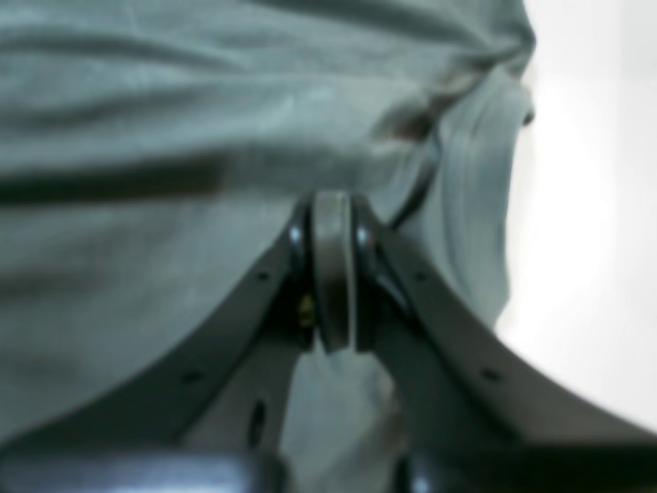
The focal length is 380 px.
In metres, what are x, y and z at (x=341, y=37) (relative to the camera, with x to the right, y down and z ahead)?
(0.007, -0.112, 0.200)

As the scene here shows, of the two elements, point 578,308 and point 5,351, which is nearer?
point 5,351

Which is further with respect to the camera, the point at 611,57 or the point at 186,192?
the point at 611,57

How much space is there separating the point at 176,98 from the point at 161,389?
6.00 inches

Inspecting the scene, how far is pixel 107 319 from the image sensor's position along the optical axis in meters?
0.16

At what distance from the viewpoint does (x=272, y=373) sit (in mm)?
80

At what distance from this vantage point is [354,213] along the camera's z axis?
0.10m

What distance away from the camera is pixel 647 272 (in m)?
0.22

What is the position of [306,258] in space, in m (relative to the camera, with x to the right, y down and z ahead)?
(-0.005, 0.003, 0.095)

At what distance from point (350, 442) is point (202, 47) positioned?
19.4cm

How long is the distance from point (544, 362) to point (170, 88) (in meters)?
0.23

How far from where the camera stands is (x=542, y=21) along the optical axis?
0.23 meters

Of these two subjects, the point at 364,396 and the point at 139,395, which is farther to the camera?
the point at 364,396

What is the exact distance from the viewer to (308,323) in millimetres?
100

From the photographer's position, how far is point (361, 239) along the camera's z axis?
3.76 inches

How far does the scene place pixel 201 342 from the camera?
66mm

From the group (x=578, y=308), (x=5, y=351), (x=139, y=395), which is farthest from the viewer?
(x=578, y=308)

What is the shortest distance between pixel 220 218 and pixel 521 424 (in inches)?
5.85

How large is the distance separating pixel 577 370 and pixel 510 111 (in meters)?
0.15

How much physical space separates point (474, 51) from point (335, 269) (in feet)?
0.60

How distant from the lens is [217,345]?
6.5cm

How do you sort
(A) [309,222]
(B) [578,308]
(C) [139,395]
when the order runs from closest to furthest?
(C) [139,395] → (A) [309,222] → (B) [578,308]

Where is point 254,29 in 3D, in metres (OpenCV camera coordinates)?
(-0.038, -0.112, 0.195)
